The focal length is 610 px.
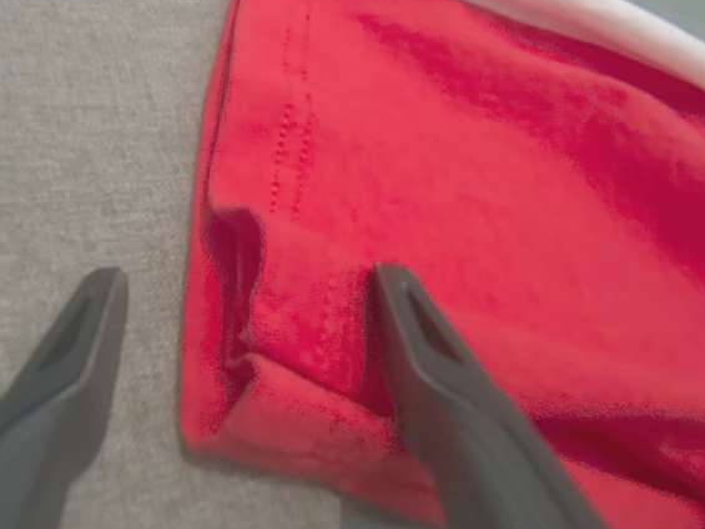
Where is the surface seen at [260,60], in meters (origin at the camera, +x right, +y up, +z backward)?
(-0.019, 0.042, -0.124)

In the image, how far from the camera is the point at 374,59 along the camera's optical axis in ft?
0.47

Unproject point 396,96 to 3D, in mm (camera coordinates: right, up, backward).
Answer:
(10, 38, -139)

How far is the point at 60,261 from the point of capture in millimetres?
103

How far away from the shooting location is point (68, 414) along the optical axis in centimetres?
7.5

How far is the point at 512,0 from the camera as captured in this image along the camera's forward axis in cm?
16.5

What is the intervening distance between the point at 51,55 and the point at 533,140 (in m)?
0.12

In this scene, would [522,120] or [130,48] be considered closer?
[130,48]

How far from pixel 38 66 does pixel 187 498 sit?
0.307ft

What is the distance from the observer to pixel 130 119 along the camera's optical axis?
12.6cm

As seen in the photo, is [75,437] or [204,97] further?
[204,97]

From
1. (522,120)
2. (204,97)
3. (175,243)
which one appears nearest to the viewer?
(175,243)

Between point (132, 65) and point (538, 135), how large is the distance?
10.1 centimetres

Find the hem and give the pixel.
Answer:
(271, 351)

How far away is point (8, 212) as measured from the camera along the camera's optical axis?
103mm

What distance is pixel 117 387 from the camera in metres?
0.10

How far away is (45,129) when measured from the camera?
0.380 ft

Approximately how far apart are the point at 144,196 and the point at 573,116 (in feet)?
0.35
